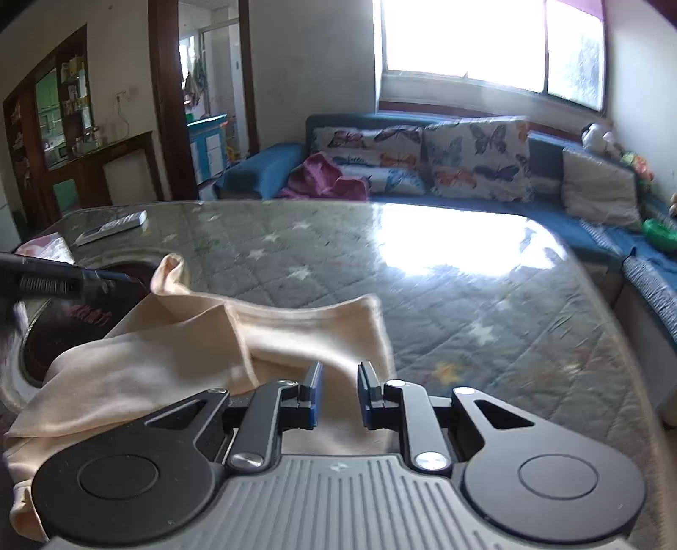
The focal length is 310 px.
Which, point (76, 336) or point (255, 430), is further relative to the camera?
point (76, 336)

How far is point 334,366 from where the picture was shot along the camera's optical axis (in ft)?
0.600

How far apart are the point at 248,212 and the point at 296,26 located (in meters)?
1.722

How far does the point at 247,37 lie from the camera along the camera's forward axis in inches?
56.73

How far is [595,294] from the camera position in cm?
28.7

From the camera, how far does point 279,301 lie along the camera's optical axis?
296mm

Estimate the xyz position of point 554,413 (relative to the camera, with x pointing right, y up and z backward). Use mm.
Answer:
(159, -88, -179)

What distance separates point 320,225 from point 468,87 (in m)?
2.316

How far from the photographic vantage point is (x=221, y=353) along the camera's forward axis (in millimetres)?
187

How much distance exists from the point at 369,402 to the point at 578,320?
285 millimetres

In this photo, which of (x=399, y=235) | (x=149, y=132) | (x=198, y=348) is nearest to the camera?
(x=198, y=348)

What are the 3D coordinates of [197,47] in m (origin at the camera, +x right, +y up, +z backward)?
(-1.705, 2.967, -2.644)

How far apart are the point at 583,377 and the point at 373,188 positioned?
53.53 inches

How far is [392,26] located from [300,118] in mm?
1223

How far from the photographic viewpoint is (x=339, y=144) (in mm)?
1573

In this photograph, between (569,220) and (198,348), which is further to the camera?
(569,220)

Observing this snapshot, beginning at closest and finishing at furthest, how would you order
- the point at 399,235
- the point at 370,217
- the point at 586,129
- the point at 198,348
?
1. the point at 198,348
2. the point at 399,235
3. the point at 370,217
4. the point at 586,129

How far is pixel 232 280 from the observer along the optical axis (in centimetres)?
33.0

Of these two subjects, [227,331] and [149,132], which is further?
[149,132]

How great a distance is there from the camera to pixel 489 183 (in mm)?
1455

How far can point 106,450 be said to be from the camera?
49 millimetres

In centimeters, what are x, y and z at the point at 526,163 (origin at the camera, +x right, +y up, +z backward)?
(103.6, 71.1, -140.3)

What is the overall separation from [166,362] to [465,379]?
0.213m
